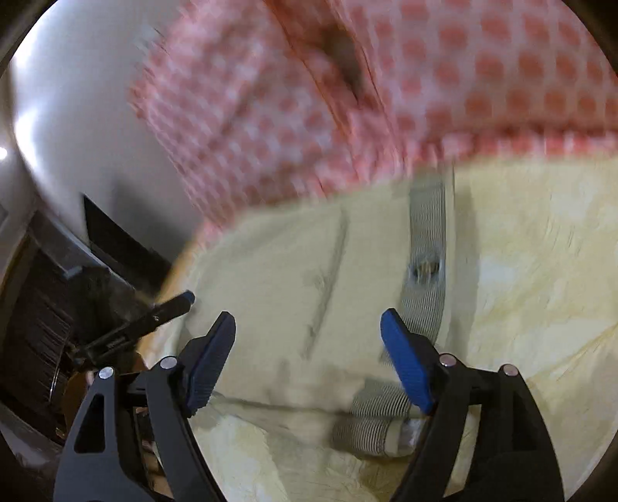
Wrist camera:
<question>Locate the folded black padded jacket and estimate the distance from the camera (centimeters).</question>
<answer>Not in view.</answer>
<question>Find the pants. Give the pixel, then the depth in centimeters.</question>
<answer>[294, 278], 20.3 cm</answer>
